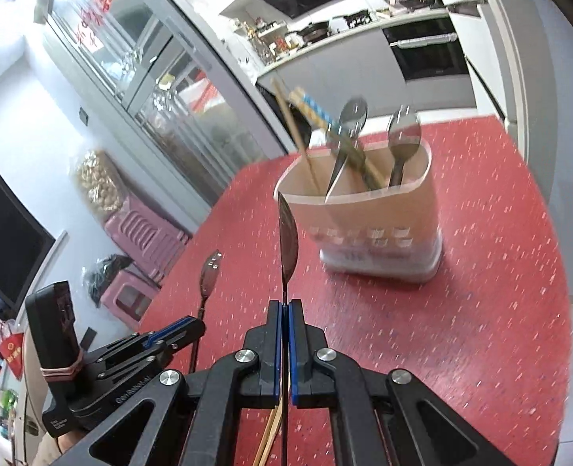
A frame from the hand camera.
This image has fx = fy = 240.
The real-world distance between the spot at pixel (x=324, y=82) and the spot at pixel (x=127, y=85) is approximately 157.4 centimeters.
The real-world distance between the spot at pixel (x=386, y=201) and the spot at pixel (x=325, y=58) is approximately 196.2 centimeters.
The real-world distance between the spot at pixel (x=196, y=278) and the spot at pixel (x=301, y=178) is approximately 33.4 centimeters.
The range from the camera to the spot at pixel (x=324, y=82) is 176.7 centimeters.
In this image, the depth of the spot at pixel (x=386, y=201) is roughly 18.9 centimeters.
